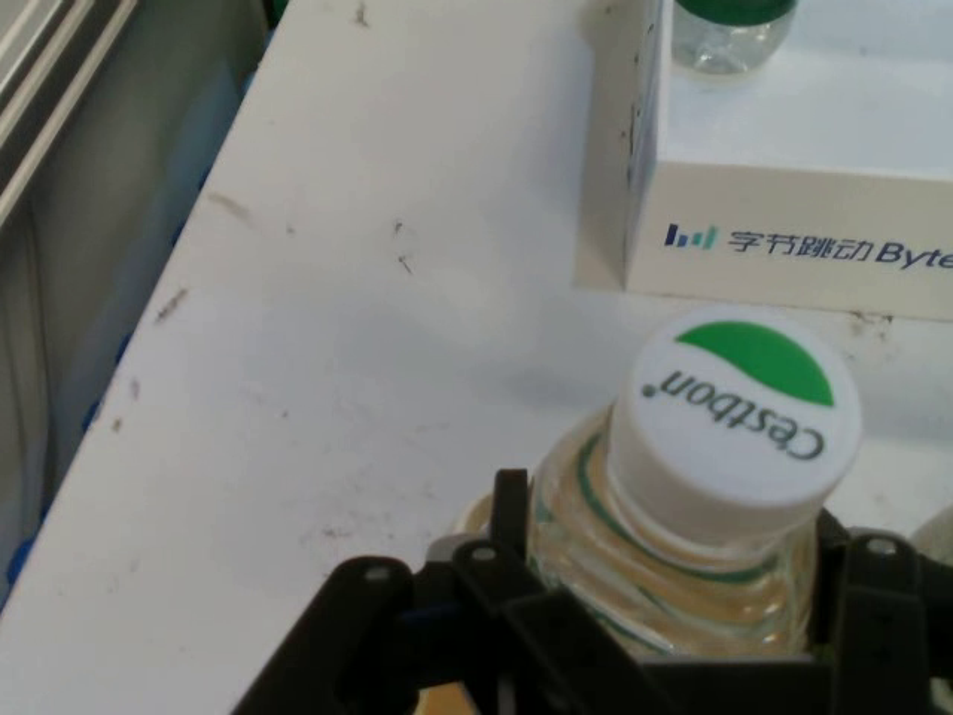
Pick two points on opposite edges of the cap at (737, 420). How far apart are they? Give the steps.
Real size ≈ 3.8 cm
Edges: (667, 526), (800, 327)
Size in pixels = sqrt((800 - 667)^2 + (526 - 327)^2) = 239 px
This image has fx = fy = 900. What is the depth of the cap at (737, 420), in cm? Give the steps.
Depth = focal length * real size / size in pixels = 900 * 3.8 / 239 = 14.3 cm
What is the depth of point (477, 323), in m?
0.368
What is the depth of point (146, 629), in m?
0.312
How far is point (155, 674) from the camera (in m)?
0.304
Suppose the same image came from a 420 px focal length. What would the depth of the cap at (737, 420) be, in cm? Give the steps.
Depth = focal length * real size / size in pixels = 420 * 3.8 / 239 = 6.7 cm
